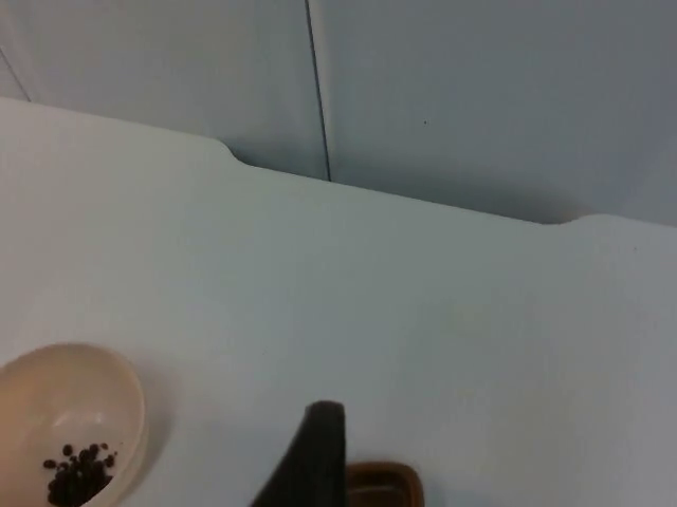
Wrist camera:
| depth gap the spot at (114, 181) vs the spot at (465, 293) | 12.6 centimetres |
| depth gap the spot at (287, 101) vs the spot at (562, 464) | 16.5 centimetres |
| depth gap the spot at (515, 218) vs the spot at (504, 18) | 18.3 centimetres |
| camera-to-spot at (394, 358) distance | 57.0 centimetres |
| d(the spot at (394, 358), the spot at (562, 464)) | 15.8 centimetres |
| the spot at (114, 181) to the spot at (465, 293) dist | 41.1 centimetres |
